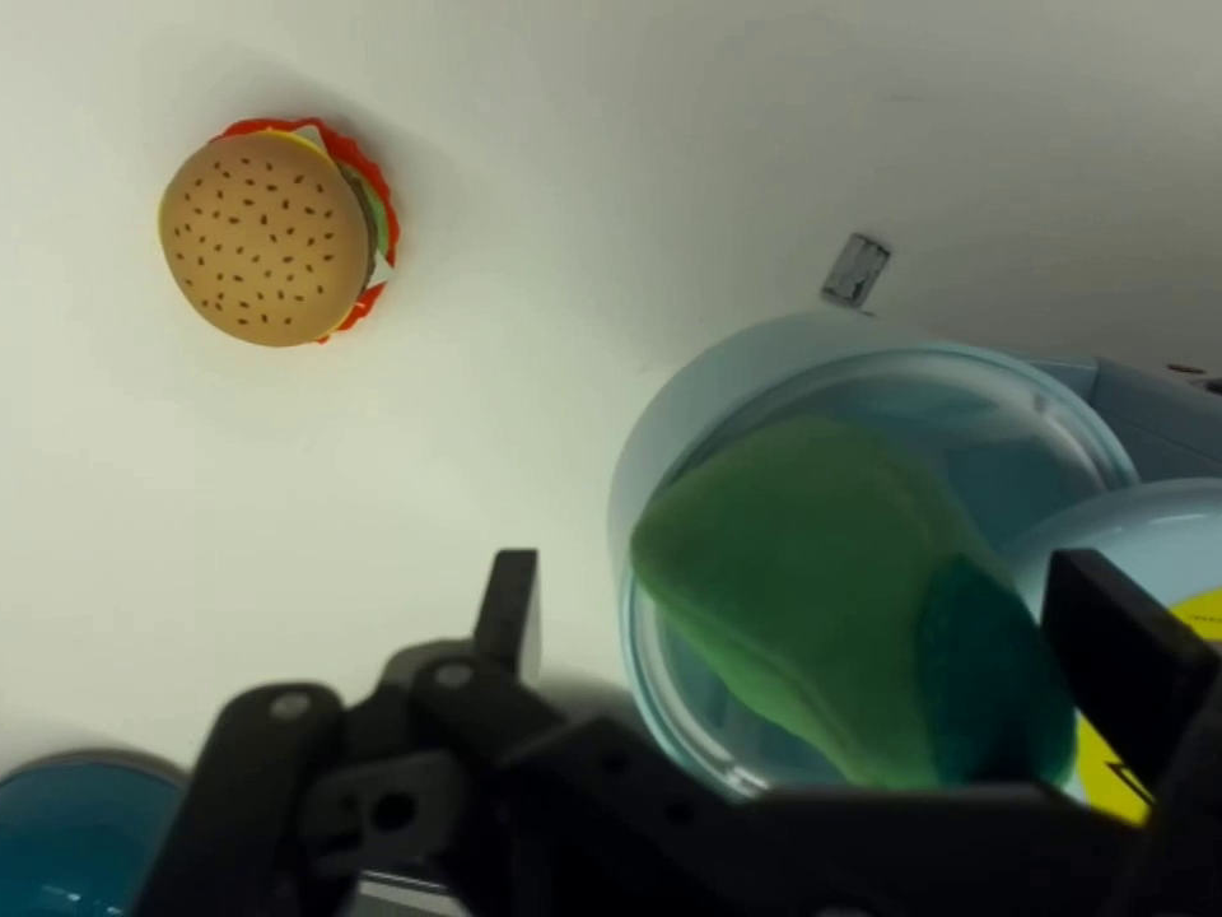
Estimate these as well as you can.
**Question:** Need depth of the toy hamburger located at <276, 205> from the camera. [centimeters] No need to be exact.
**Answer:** Estimated at 29 centimeters.

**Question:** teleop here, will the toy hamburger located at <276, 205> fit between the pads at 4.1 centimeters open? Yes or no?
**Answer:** No.

